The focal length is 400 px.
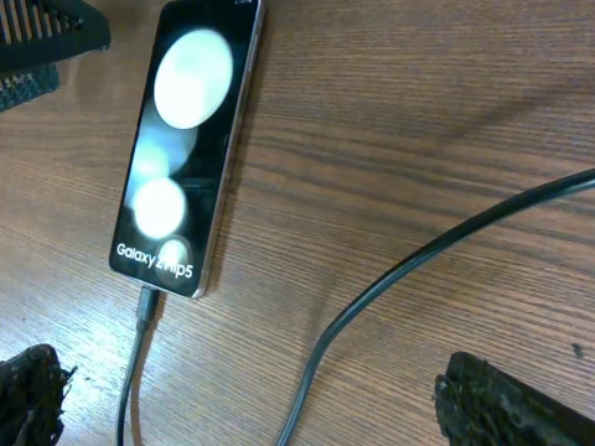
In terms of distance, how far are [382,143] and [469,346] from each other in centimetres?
8.8

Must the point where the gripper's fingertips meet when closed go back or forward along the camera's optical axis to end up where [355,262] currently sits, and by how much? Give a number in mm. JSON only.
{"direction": "forward", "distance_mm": 84}

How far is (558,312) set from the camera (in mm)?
148

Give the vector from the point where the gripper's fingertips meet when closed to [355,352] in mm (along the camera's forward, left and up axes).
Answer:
(80, -34, -20)

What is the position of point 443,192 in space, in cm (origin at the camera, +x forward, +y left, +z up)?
(16.7, -5.7, 1.2)

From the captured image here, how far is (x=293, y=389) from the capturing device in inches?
7.22

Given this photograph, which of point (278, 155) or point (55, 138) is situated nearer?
point (278, 155)

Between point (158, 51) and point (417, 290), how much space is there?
0.196 metres

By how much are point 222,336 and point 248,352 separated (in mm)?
17

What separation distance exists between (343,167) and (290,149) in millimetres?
29

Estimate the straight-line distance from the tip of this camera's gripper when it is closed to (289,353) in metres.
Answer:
0.095

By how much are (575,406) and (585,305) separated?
34mm

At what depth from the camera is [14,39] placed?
0.160 metres

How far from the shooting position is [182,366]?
20.9 cm

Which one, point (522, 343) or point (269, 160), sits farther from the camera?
point (269, 160)

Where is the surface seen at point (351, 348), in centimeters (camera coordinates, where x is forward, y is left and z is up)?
(17.5, -2.2, -5.4)

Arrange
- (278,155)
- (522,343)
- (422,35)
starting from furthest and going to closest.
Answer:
(278,155) > (422,35) > (522,343)

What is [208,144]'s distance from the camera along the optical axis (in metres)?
0.210

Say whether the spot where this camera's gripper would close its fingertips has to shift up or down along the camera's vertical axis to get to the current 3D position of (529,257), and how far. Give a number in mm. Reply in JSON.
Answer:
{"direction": "up", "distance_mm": 22}

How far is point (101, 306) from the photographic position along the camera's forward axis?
0.239 meters

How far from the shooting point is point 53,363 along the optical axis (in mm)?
86

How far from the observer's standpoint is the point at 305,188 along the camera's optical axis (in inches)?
7.54

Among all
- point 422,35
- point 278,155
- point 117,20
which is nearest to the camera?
point 422,35

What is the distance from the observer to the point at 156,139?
0.227 metres

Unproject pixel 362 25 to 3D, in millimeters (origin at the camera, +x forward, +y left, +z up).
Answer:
(189, -30, 92)

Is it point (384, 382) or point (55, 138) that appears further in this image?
point (55, 138)

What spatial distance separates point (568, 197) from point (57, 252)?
28.5 centimetres
